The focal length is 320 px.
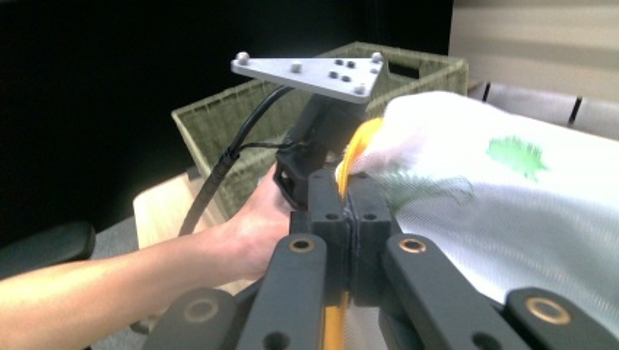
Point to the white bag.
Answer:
[504, 197]

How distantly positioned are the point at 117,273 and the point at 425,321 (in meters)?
0.266

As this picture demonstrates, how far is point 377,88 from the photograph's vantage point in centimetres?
62.1

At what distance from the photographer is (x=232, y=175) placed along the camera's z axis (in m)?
0.328

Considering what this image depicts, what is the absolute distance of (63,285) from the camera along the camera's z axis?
243mm

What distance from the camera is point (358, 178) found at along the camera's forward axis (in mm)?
107

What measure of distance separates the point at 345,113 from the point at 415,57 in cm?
38.9

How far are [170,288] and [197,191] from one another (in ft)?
0.988

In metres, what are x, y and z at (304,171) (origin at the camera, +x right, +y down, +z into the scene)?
(-0.003, -0.002, 0.194)

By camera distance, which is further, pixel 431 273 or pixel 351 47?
pixel 351 47

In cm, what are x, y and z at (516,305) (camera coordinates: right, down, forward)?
(3.5, 2.2, 5.4)

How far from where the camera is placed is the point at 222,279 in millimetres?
247

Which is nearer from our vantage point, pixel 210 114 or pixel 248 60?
pixel 248 60

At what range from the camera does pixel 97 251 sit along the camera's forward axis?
134.7 centimetres

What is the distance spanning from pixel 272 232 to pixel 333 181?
0.122m

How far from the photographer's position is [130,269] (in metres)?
0.250

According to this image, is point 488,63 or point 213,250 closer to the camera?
point 213,250

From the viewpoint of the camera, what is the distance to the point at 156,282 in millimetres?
248
